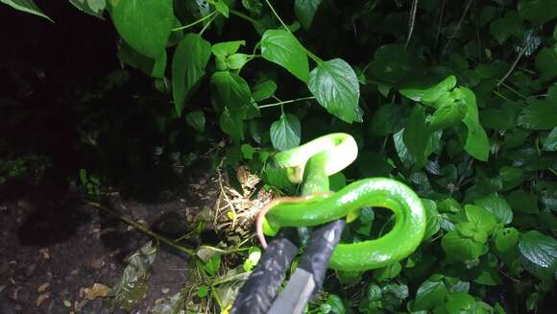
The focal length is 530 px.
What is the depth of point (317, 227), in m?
0.29
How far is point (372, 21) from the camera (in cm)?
56.8
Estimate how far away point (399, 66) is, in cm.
50.3
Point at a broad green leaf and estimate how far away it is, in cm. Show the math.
Position in the image: (188, 68)
Opposite edges: (178, 115), (197, 35)
Size in pixels = sqrt((197 - 178)^2 + (115 - 35)^2) = 82 px
True size ≈ 7.0 cm
Depth = focal length * true size / size in pixels = 530 * 7.0 / 82 = 45.2 cm
